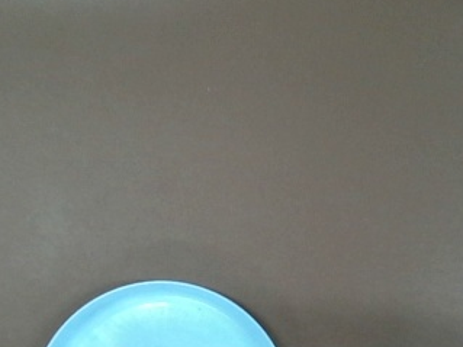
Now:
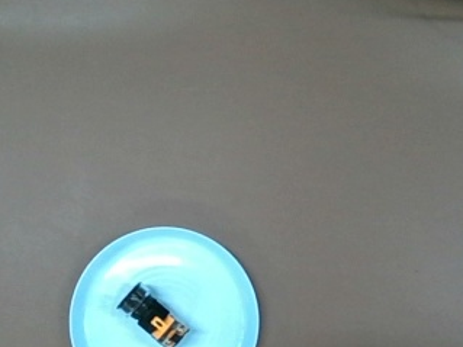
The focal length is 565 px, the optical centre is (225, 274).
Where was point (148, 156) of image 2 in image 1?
[147, 179]
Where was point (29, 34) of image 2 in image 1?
out of view
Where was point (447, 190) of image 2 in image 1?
out of view
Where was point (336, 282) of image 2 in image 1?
out of view
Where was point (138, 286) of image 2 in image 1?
out of view
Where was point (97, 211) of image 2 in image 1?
[74, 252]
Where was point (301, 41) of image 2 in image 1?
[360, 29]
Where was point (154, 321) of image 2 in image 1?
out of view
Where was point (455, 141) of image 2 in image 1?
out of view
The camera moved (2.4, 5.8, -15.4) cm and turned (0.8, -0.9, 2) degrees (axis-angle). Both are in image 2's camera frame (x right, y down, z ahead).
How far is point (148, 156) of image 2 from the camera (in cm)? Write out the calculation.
Same point in image 1: (147, 179)
Lens distortion: small
With the camera's turn undone = (147, 179) rotated by (-0.8, 0.9, -2) degrees = (153, 190)
Parallax in y = 190 − 156 = 34 px
Pixels from centre = 190 − 274 = -84 px
Depth = (focal length × move down − pixels from centre × move ahead) / parallax = (565 × 5.8 − (-84) × (-15.4)) / 34 = (3277 − 1293.6) / 34 = 1983.4 / 34 = 58.3 cm
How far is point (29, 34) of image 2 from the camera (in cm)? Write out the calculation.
Same point in image 1: out of view, so can't triangulate
Estimated depth ≈ 58.0 cm
